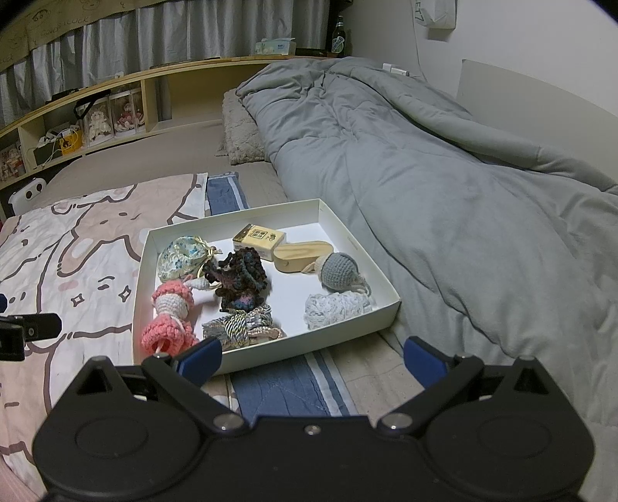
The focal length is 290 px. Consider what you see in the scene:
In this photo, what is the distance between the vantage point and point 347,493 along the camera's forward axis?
3.7 centimetres

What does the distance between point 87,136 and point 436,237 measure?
4.744 feet

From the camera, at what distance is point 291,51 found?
1024mm

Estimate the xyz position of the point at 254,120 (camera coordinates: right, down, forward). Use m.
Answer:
(-0.195, -0.468, 0.817)

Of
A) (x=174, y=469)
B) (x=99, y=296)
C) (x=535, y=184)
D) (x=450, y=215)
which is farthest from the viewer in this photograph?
(x=535, y=184)

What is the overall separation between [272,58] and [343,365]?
3.904 ft

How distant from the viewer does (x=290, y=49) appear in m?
1.01

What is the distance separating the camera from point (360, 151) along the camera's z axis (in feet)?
1.69

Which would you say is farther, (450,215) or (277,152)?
(277,152)

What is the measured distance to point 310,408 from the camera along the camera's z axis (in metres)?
0.27

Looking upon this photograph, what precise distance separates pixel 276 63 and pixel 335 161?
0.53m

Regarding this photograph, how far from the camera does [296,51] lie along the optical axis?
1.07 metres

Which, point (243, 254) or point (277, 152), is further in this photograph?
point (277, 152)

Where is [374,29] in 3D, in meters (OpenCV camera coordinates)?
(0.274, -1.113, 0.982)

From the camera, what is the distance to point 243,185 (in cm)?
70.3

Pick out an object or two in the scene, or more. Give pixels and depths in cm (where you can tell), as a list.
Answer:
- striped blue cloth (278, 386): 29.1 cm
- braided cord knot (241, 324)
- white box (359, 321): 31.5 cm
- pink crocheted doll (170, 313): 31.0 cm
- grey duvet (444, 193): 36.7 cm
- dark crocheted scrunchie (238, 278): 34.9 cm

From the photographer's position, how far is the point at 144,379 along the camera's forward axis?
0.07 meters

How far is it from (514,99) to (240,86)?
0.83 metres
